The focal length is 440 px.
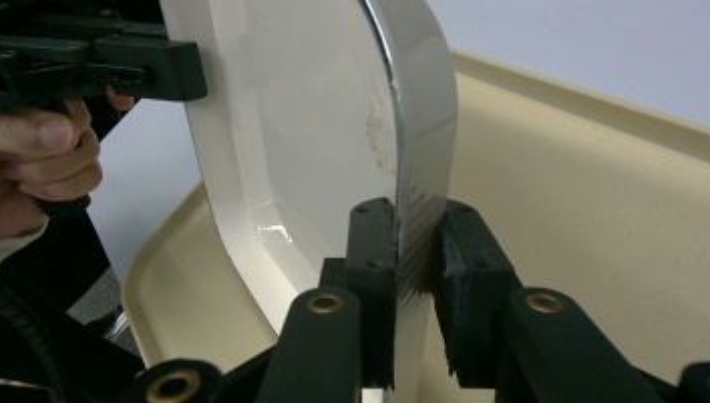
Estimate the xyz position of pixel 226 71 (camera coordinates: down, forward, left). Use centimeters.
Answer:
(-5.5, 18.7, 5.4)

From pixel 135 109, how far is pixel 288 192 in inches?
15.04

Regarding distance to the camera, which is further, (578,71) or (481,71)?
(481,71)

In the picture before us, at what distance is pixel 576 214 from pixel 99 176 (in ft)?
0.81

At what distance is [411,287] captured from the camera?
0.291 feet

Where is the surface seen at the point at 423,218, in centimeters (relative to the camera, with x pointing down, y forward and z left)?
(0.3, 8.5, -1.3)

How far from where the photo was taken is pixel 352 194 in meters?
0.14

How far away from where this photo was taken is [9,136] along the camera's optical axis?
188mm

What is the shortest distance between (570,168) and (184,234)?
26.2cm

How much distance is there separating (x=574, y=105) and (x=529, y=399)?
18.4cm

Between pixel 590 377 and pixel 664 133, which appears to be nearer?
pixel 590 377

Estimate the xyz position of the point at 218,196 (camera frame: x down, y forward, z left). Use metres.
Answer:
(-0.002, 0.205, 0.063)

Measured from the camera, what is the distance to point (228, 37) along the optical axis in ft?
0.58

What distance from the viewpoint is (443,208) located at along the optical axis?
9.0 centimetres

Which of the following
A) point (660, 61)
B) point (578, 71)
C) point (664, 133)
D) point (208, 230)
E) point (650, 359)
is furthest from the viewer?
point (208, 230)

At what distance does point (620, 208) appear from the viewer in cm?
18.0

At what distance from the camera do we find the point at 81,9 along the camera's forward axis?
0.692ft

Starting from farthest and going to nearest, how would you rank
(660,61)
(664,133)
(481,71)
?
1. (481,71)
2. (660,61)
3. (664,133)

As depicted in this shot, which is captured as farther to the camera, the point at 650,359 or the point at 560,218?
the point at 560,218

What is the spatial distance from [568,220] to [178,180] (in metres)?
0.30

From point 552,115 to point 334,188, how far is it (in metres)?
0.13

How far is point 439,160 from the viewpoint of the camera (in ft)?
0.27

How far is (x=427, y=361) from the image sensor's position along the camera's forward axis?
19.1cm
